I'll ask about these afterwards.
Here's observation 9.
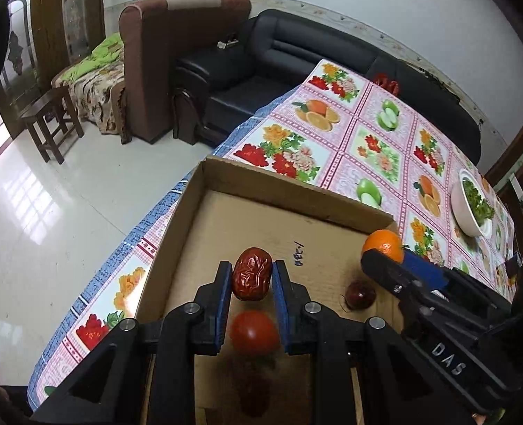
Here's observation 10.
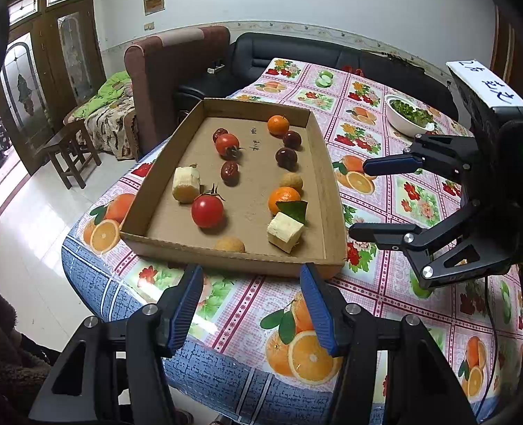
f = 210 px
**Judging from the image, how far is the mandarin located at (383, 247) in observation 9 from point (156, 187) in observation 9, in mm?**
Going straight from the mandarin located at (383, 247) in observation 9 to point (156, 187) in observation 9 covers 1163 millimeters.

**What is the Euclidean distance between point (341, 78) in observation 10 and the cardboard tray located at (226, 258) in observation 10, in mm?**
The distance separating point (341, 78) in observation 10 and the cardboard tray located at (226, 258) in observation 10 is roughly 609 millimeters.

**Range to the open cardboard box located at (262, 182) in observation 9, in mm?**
The estimated depth of the open cardboard box located at (262, 182) in observation 9 from the camera is 184 millimeters.

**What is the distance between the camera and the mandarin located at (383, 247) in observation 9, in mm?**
In camera coordinates, the mandarin located at (383, 247) in observation 9 has a depth of 130 millimeters.

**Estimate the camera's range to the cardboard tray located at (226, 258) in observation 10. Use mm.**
Measured from the camera, the cardboard tray located at (226, 258) in observation 10 is 162 millimeters away.

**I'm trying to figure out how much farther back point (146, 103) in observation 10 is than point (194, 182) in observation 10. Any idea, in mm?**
Measured from the camera, point (146, 103) in observation 10 sits behind point (194, 182) in observation 10 by 855 millimeters.

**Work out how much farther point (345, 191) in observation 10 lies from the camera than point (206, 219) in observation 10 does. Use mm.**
Seen from the camera, point (345, 191) in observation 10 lies further off than point (206, 219) in observation 10 by about 76 millimeters.

